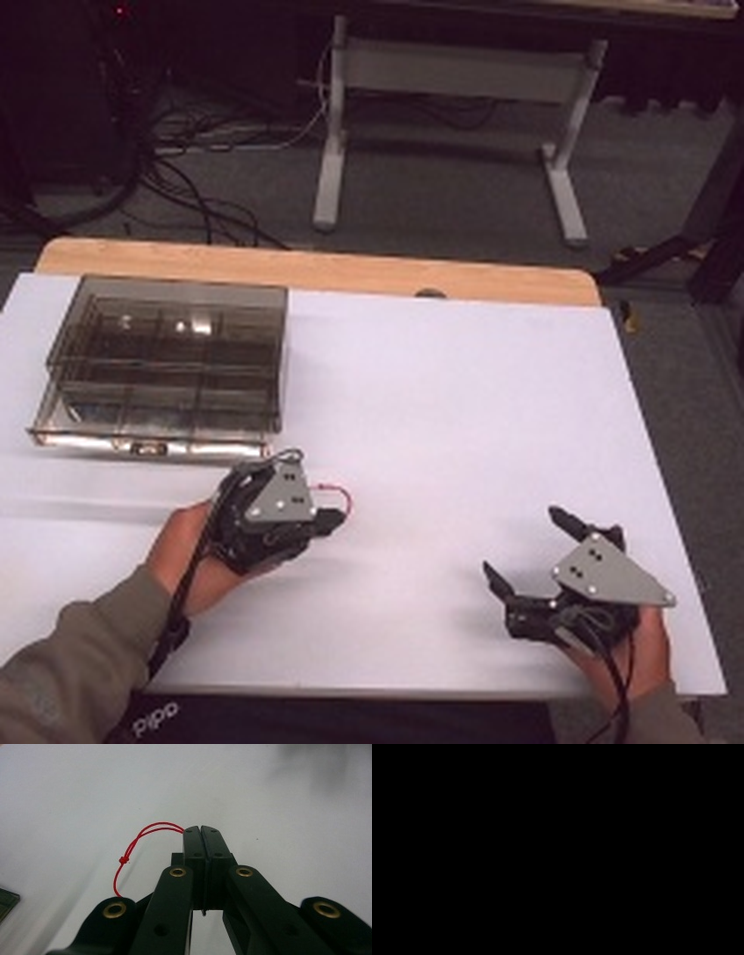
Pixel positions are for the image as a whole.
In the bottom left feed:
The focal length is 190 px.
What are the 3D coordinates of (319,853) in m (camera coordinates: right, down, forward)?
(0.105, 0.003, 0.149)

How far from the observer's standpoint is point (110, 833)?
0.181m

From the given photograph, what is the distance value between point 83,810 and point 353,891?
24.6 cm

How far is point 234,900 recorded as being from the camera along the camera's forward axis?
0.071 m

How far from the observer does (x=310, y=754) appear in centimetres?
20.9

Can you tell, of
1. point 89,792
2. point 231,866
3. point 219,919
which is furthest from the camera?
point 89,792

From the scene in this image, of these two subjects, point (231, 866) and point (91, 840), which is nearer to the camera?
point (231, 866)

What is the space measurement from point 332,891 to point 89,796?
0.796 ft

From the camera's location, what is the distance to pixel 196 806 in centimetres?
18.7

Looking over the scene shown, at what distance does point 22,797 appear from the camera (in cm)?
22.5

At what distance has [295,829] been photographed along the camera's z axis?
16.2 centimetres

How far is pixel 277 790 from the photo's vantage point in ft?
0.616

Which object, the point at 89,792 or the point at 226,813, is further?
the point at 89,792

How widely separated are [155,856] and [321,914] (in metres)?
0.125

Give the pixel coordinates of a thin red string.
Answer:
[132,847]

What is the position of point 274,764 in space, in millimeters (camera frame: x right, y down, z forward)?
(97, -94, 208)

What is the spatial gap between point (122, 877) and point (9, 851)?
0.123m

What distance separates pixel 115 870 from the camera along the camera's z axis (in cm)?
16.0
